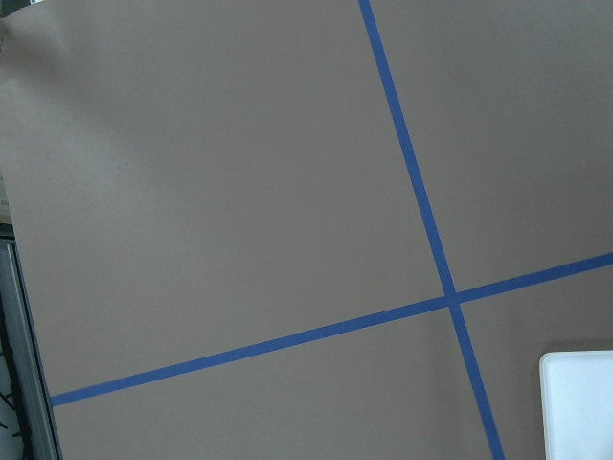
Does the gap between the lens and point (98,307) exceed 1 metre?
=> nope
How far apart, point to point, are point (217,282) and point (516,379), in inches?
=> 11.1 inches
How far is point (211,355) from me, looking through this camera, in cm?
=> 42.1 centimetres
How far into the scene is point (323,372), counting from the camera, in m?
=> 0.408 metres
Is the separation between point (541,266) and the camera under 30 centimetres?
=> nope
